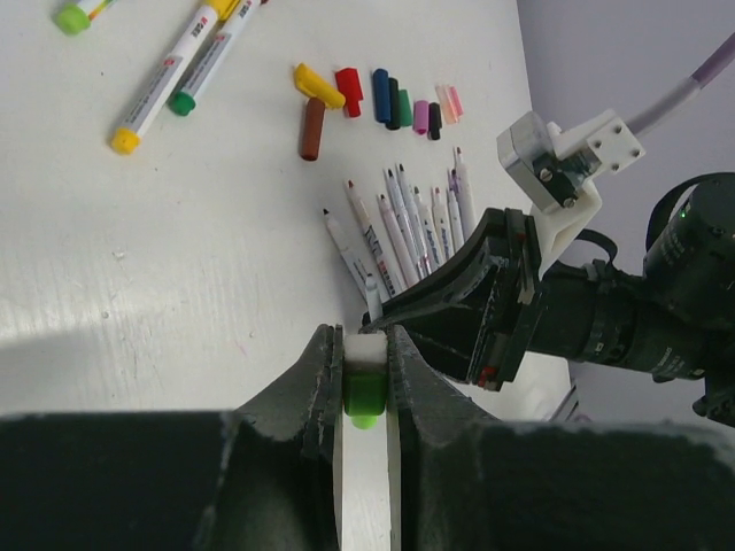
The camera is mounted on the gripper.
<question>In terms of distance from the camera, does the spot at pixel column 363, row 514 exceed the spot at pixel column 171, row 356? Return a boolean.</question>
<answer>true</answer>
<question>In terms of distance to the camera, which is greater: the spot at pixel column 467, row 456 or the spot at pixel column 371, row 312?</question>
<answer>the spot at pixel column 371, row 312</answer>
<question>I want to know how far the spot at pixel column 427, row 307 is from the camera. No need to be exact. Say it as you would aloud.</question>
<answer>two hundred seventy-six millimetres</answer>
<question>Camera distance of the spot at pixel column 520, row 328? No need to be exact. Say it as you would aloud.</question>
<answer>two hundred forty-nine millimetres</answer>
